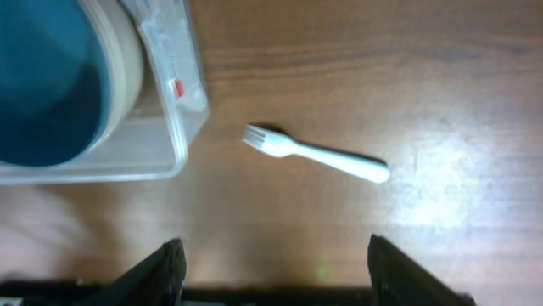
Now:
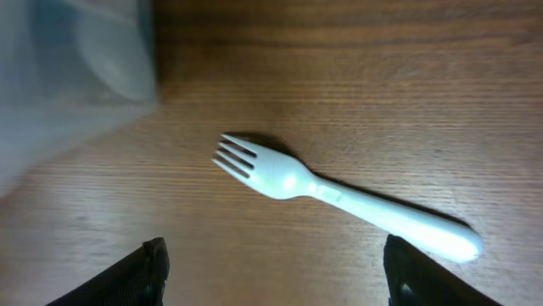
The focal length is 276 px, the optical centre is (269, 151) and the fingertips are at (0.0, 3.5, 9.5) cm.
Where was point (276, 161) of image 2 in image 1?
[275, 137]
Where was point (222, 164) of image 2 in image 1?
[247, 141]
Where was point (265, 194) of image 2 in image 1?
[271, 155]
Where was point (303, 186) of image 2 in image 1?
[291, 149]
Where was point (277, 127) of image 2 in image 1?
[275, 118]
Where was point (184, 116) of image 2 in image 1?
[225, 117]
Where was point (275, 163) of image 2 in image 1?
[275, 138]
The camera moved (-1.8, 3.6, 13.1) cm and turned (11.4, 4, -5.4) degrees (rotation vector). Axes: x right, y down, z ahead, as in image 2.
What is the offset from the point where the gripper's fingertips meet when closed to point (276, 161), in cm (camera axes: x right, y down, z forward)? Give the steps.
In image 1: (275, 137)
Lens distortion: small
Without the rotation = (275, 137) rotated by (-11.4, -4, 5.4) degrees = (254, 192)
Shift in y = 192 - 161 = 31 px
Pixels from centre = 192 - 151 = 41 px
Depth = (focal length · move down - pixels from centre · move ahead) / shift = (276 · 3.6 - 41 · 13.1) / 31 = (993.6 - 537.1) / 31 = 456.5 / 31 = 14.7 cm
Right of the camera = (x - centre x) · depth / focal length = (276 - 269) · 14.7 / 276 = 0.4 cm
Down from the camera = (y - centre y) · depth / focal length = (161 - 151) · 14.7 / 276 = 0.5 cm
Offset = (right, down, depth) - fingertips = (0.4, 0.5, 14.7) - (0.0, 3.5, 9.5) = (0.4, -3.0, 5.2) cm
If I closed now, would that point be between the fingertips? no
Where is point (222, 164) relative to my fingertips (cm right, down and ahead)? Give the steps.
In image 1: (247, 141)
Lens distortion: small
Without the rotation = (247, 141) rotated by (-11.4, -4, 5.4) degrees = (225, 193)
Shift in y = 193 - 164 = 29 px
Pixels from centre = 193 - 151 = 42 px
Depth = (focal length · move down - pixels from centre · move ahead) / shift = (276 · 3.6 - 42 · 13.1) / 29 = (993.6 - 550.2) / 29 = 443.4 / 29 = 15.3 cm
Right of the camera = (x - centre x) · depth / focal length = (222 - 269) · 15.3 / 276 = -2.6 cm
Down from the camera = (y - centre y) · depth / focal length = (164 - 151) · 15.3 / 276 = 0.7 cm
Offset = (right, down, depth) - fingertips = (-2.6, 0.7, 15.3) - (0.0, 3.5, 9.5) = (-2.6, -2.8, 5.8) cm
If I closed now, would that point be between the fingertips? no
